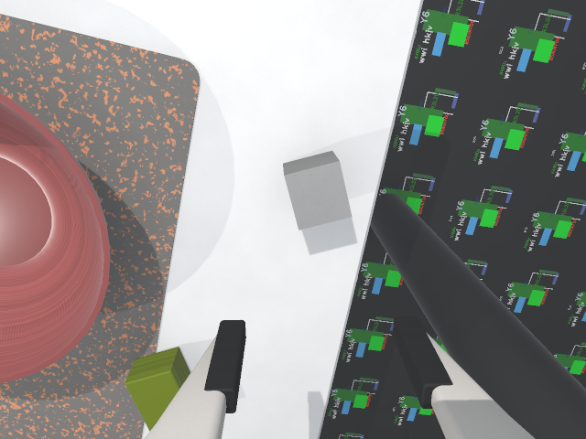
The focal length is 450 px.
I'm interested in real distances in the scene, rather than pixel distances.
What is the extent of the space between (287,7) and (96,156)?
0.441 ft

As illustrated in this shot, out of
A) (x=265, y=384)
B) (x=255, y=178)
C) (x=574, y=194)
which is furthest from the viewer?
(x=574, y=194)

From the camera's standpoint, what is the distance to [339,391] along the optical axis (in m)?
1.136

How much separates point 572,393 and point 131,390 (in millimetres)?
356

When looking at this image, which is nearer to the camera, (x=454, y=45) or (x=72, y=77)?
(x=72, y=77)

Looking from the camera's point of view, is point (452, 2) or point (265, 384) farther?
point (452, 2)

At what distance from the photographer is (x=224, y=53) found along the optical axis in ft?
0.788

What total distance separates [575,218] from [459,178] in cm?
29.4

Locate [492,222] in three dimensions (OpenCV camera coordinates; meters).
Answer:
(0.447, 0.007, 1.000)

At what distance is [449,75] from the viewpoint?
35.08 inches

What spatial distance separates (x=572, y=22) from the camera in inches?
34.19

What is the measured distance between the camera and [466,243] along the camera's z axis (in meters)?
1.015

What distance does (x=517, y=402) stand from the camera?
393 millimetres

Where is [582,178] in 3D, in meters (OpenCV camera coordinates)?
(0.634, -0.089, 0.976)

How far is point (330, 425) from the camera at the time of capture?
1.171 metres

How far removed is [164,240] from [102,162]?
5.7 cm

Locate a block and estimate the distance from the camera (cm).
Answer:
(317, 189), 23.7 cm

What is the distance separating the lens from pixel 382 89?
0.820 feet
